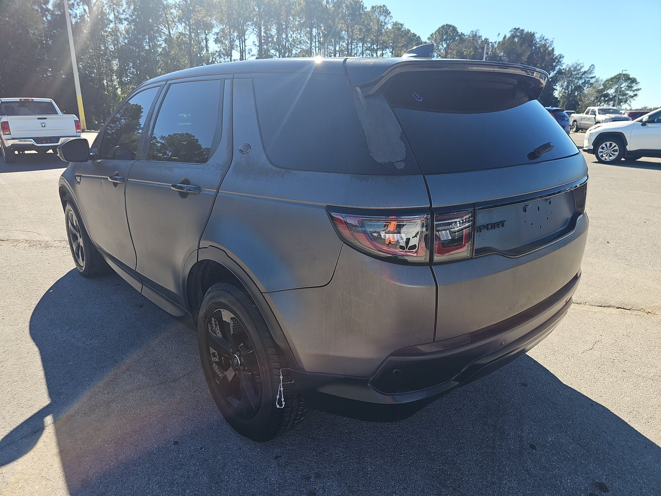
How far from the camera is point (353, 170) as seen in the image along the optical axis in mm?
1685

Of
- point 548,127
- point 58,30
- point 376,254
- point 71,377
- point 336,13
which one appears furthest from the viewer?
point 336,13

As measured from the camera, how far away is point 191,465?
213cm

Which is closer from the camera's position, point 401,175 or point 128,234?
point 401,175

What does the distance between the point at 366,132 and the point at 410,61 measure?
32 centimetres

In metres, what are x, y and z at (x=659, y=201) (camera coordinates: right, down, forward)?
(6.09, -0.87, 8.06)

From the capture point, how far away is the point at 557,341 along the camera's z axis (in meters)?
3.25

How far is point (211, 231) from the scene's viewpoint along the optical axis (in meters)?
2.19

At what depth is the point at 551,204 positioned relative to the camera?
2.06 meters

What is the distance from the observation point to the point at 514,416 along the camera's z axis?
8.09 feet

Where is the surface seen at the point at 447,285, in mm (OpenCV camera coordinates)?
(435, 139, 1622)

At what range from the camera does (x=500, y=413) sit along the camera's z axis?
8.19 feet

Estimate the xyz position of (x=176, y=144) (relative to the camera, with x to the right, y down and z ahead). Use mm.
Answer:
(-934, -626, 2648)

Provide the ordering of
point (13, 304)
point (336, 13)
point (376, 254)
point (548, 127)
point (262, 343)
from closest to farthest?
point (376, 254), point (262, 343), point (548, 127), point (13, 304), point (336, 13)

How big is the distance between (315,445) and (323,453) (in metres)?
0.07

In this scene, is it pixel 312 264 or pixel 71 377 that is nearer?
pixel 312 264

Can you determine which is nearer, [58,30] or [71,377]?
[71,377]

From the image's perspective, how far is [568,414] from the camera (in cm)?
248

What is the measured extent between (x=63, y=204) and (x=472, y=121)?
4528 mm

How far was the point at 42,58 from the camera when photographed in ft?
125

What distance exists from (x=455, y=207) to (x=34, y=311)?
381 cm

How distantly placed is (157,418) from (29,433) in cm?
65

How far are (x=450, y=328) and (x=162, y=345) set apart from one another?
2365 millimetres
